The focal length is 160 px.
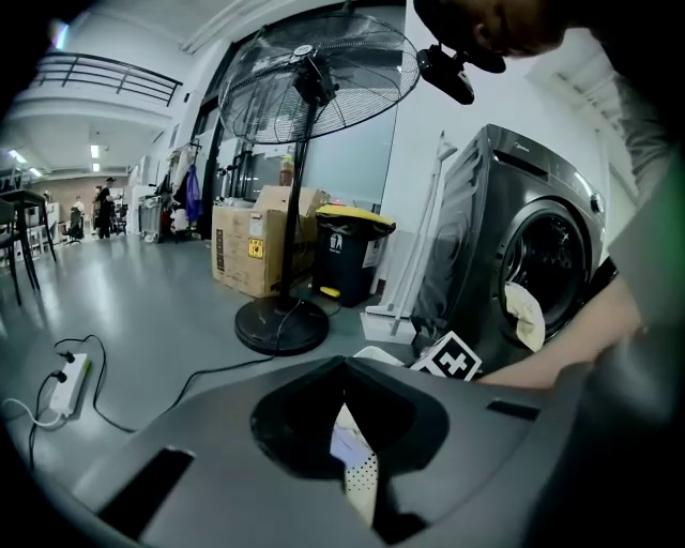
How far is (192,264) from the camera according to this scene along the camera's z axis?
3.571ft

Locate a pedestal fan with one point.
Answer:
[304,86]

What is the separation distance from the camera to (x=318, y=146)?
1376 mm

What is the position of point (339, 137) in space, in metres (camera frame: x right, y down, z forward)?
(-0.010, -1.361, 1.293)

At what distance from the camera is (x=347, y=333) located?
72.0 cm

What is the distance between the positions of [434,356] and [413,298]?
82.5 centimetres

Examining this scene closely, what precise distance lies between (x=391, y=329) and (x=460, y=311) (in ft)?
1.133

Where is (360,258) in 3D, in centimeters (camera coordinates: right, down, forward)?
(10.4, -9.7, 86.1)

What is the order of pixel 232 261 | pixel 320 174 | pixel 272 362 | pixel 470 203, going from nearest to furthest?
1. pixel 470 203
2. pixel 272 362
3. pixel 232 261
4. pixel 320 174

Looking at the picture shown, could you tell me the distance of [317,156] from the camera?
141.1 centimetres

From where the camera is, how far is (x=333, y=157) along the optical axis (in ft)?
4.496

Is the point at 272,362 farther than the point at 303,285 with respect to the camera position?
No

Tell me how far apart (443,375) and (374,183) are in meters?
1.519

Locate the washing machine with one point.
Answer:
(504, 225)

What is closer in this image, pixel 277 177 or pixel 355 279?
pixel 355 279

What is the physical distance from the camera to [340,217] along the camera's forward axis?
0.802 m

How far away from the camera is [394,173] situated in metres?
0.960

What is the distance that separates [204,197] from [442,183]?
3006 millimetres

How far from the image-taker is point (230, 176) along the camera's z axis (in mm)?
1684
